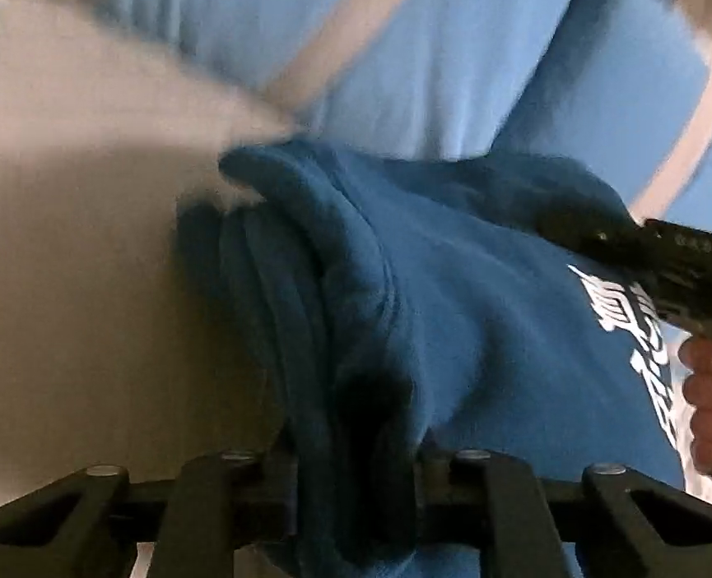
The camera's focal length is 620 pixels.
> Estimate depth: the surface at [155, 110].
Around 43.3 cm.
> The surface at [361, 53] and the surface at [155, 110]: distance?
Around 17.5 cm.
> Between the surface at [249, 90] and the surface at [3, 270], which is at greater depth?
The surface at [249, 90].
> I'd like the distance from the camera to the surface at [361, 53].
Around 48.4 cm.
